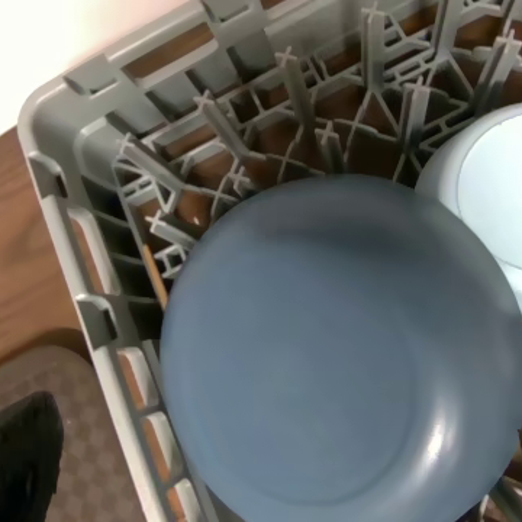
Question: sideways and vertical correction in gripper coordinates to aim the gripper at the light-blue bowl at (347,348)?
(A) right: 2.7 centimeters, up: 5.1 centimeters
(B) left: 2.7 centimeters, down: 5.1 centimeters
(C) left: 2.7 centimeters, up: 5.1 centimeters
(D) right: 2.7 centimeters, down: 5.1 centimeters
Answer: (D)

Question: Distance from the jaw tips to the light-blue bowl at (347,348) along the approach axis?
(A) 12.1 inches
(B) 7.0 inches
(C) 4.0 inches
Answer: (C)

